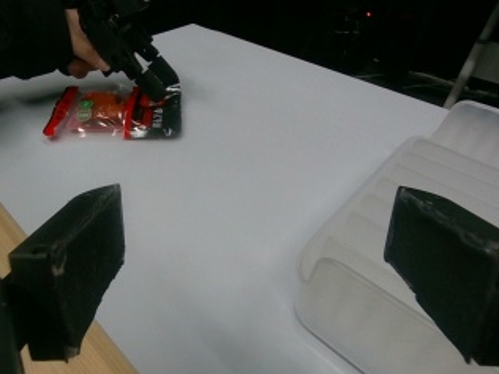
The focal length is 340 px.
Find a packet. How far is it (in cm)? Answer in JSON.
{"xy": [117, 112], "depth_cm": 41.2}
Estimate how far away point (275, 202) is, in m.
0.33
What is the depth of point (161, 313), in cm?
24.4
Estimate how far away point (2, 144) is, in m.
0.40
